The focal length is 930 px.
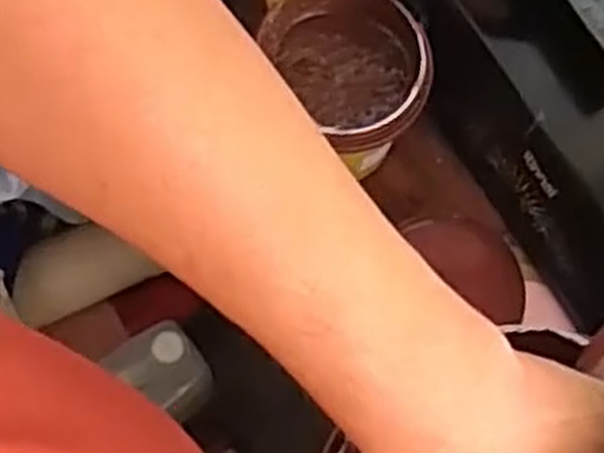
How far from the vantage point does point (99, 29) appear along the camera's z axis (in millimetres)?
225

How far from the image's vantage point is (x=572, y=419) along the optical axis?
12.02 inches

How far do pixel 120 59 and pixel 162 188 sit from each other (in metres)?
0.037

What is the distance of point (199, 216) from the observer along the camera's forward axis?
25.0 centimetres

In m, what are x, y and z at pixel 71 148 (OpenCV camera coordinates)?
(-0.060, -0.020, 0.242)

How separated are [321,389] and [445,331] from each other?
0.042 m

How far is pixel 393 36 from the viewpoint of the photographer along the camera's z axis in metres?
0.708

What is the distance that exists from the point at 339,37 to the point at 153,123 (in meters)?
0.499

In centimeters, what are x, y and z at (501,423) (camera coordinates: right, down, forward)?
(6.1, 6.1, 28.6)

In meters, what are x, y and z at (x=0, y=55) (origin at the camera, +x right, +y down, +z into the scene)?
(-0.074, -0.042, 0.228)

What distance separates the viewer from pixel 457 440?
0.910 ft

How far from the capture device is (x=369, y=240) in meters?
0.271

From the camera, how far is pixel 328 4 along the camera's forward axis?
2.318ft

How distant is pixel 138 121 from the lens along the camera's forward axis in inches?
9.31

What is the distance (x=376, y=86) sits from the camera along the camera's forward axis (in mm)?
695

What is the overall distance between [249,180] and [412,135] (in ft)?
1.797
